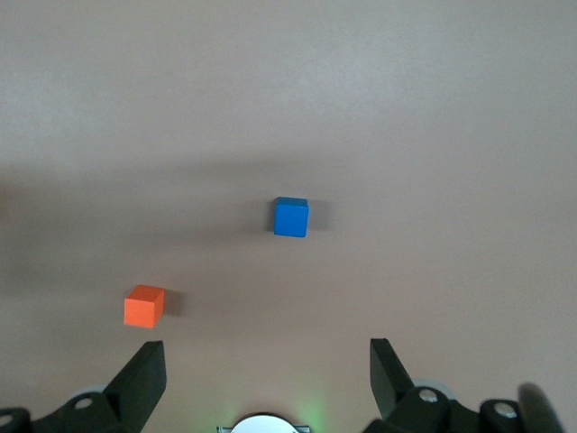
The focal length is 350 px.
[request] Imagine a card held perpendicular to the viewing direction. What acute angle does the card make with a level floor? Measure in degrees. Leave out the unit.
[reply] 16
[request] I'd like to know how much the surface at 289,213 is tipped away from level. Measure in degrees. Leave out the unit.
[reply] 5
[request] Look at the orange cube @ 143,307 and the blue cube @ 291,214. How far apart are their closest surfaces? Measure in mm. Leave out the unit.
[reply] 229
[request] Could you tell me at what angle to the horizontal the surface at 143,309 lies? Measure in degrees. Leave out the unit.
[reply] 5
